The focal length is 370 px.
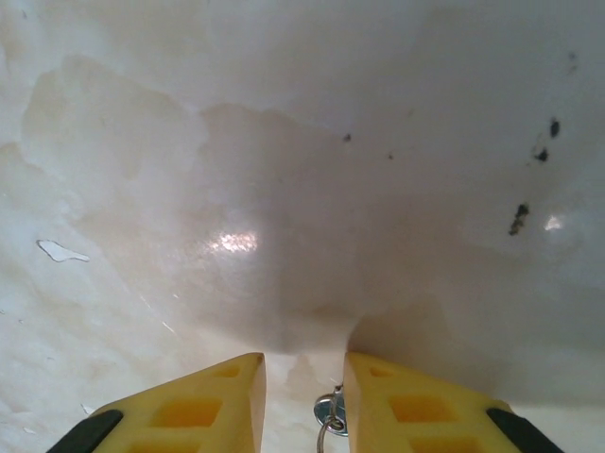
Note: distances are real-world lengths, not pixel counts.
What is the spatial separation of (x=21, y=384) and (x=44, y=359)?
30 millimetres

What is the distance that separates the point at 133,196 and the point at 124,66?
2.9cm

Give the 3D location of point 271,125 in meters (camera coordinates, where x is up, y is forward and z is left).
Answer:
(0.019, 0.069, 0.006)

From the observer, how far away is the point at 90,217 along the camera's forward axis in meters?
0.093

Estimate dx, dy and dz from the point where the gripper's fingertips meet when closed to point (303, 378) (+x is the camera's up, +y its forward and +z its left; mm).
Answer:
(-5, 7, 0)

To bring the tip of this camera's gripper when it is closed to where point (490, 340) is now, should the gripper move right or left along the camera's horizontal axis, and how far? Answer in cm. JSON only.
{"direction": "right", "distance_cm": 3.9}

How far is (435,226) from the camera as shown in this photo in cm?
7.0

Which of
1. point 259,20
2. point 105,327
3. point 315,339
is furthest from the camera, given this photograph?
point 105,327

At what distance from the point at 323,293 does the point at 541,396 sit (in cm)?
5.3

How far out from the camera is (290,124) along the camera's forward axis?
0.068 m

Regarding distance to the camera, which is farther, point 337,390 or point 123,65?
point 337,390

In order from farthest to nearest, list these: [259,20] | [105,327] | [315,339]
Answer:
[105,327] → [315,339] → [259,20]

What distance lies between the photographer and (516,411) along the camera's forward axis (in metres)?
0.086

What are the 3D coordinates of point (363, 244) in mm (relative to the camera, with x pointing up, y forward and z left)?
(-3, 76, -12)

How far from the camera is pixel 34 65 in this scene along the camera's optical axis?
0.076 meters

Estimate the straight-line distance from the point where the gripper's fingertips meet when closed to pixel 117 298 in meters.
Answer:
0.057

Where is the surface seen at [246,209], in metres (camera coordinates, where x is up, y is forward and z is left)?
(0.004, 0.079, 0.012)

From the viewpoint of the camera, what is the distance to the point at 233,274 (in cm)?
8.9

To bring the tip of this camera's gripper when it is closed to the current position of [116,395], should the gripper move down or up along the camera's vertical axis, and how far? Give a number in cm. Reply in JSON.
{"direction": "down", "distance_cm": 2.5}

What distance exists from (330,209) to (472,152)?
0.027 meters

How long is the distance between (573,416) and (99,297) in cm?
12.4

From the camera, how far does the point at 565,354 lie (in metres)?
0.075

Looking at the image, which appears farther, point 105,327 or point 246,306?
point 105,327

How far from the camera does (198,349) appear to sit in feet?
0.351

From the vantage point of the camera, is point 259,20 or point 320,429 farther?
point 320,429

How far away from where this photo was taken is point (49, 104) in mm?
80
